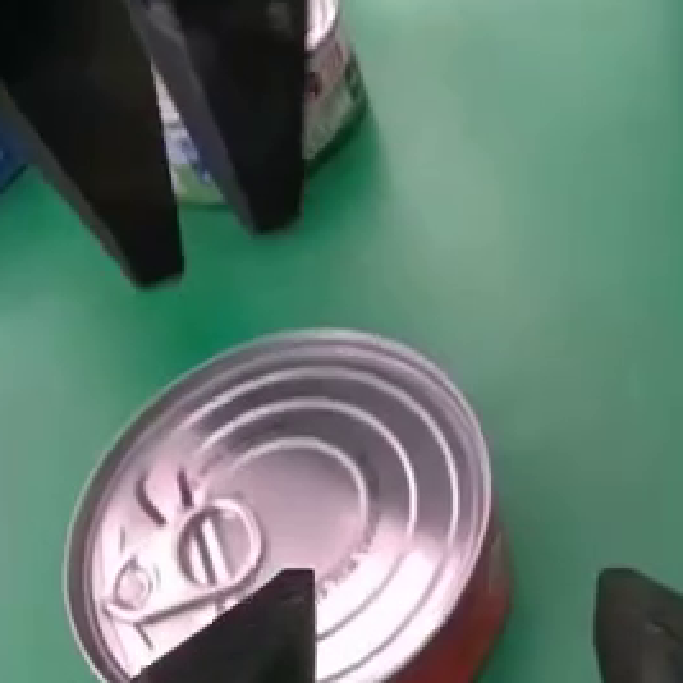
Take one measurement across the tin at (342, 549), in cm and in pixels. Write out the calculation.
Physical span ≈ 8.7 cm
Edges: (105, 453), (505, 616)
Span in pixels = √((505 - 105)² + (616 - 453)²) = 432 px
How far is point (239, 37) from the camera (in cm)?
14.1
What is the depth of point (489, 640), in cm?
15.6
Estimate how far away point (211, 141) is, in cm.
14.5
